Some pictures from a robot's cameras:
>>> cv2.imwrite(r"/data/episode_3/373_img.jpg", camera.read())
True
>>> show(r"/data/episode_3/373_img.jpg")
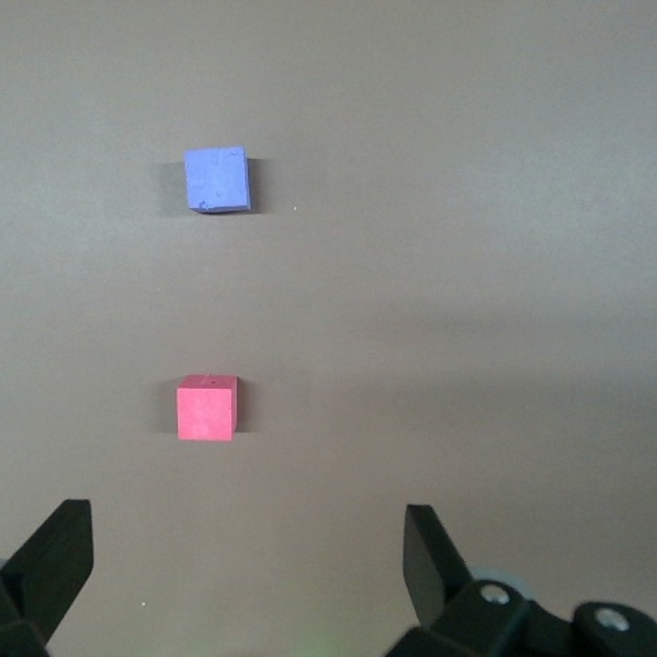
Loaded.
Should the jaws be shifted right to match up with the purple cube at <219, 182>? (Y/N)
N
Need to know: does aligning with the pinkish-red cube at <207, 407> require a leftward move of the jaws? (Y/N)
Y
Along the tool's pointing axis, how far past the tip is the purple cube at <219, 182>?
around 39.5 cm
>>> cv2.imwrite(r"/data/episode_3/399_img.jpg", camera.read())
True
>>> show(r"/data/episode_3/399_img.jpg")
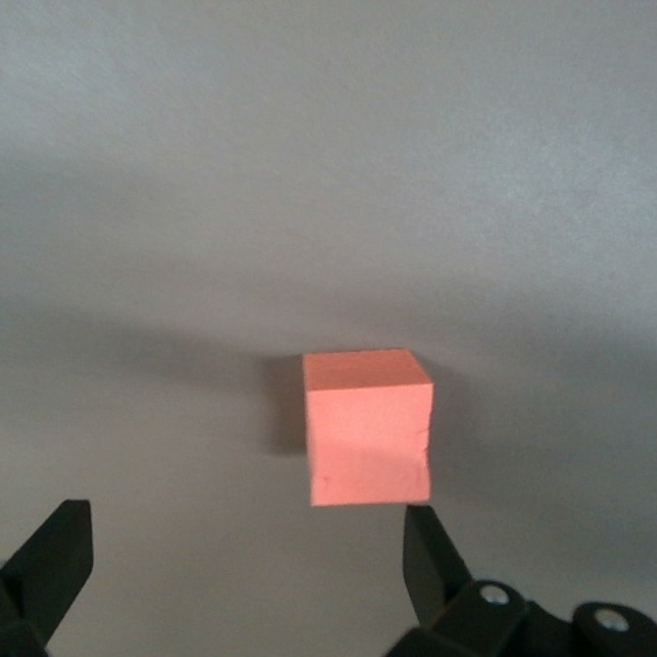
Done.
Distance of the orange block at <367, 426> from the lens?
around 24.2 cm
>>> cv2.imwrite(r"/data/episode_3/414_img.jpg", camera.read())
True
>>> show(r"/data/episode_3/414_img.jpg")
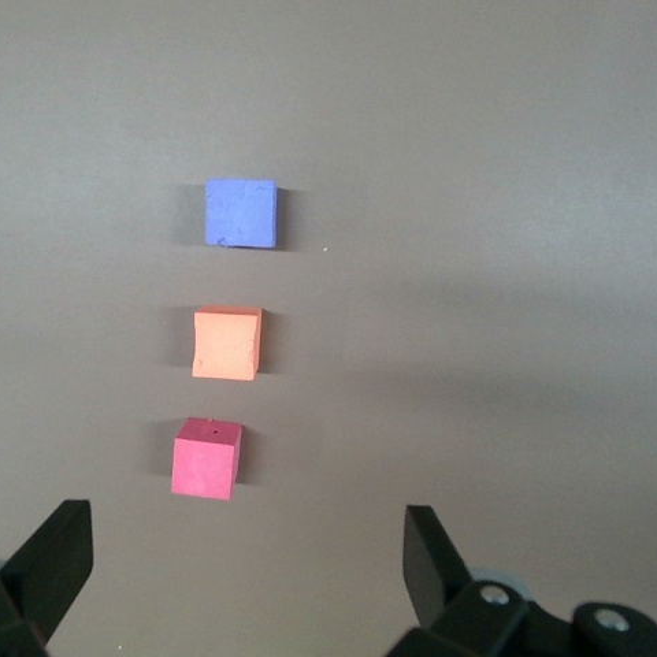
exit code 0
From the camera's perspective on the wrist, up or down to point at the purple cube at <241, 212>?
up
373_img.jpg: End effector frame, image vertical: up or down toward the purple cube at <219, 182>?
up
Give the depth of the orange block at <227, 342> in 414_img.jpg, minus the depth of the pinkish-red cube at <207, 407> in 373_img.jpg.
-8.1 cm
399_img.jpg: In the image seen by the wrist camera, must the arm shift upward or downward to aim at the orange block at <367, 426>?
up
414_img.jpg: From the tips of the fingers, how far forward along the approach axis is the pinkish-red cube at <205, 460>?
around 35.1 cm
